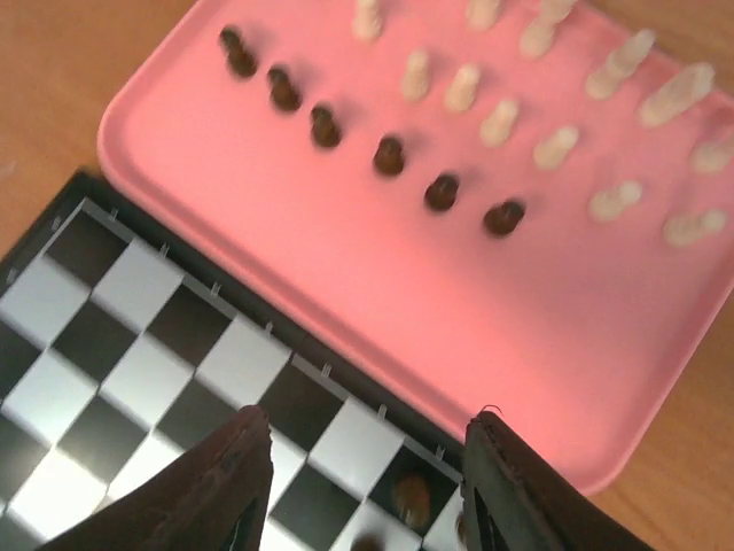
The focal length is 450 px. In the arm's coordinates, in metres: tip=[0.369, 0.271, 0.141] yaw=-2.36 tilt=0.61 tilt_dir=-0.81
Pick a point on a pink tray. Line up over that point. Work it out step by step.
Pink tray: at (569, 324)
Going straight down, the gripper lands at: (371, 387)
Gap right in the image ≈ 0.100 m
Gap up in the image ≈ 0.030 m
Image right, in the arm's axes = (cos(yaw), sin(yaw)) = (cos(-2.36), sin(-2.36)) = (-0.710, -0.704)
Image up, in the arm's axes = (-sin(yaw), cos(yaw)) = (0.704, -0.710)
Move = gap right × image right + gap up × image up = 0.100 × (-0.710, -0.704) + 0.030 × (0.704, -0.710) = (-0.050, -0.092) m
Goal = tip + move = (0.369, 0.271) + (-0.050, -0.092) = (0.319, 0.179) m
Distance to move = √((-0.050)² + (-0.092)²) = 0.105 m
Lined up before moving (within 0.02 m)? 0.105 ≥ 0.02, so no
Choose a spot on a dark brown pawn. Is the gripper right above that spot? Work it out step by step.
Dark brown pawn: at (388, 160)
Going straight down, the gripper lands at: (371, 387)
Gap right in the image ≈ 0.008 m
Gap up in the image ≈ 0.108 m
Image right, in the arm's axes = (cos(yaw), sin(yaw)) = (cos(-2.36), sin(-2.36)) = (-0.710, -0.704)
Image up, in the arm's axes = (-sin(yaw), cos(yaw)) = (0.704, -0.710)
Move = gap right × image right + gap up × image up = 0.008 × (-0.710, -0.704) + 0.108 × (0.704, -0.710) = (0.070, -0.082) m
Goal = tip + move = (0.369, 0.271) + (0.070, -0.082) = (0.439, 0.189) m
Distance to move = √(0.070² + (-0.082)²) = 0.108 m
Lined up (within 0.02 m)? 0.108 ≥ 0.02, so no
